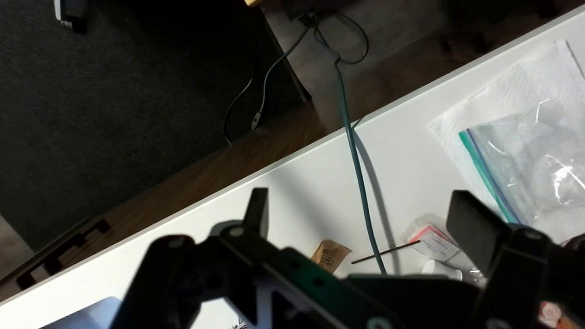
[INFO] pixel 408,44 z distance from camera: 49 in.
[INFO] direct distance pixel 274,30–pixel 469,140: 39 in.
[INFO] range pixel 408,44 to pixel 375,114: 36 in.
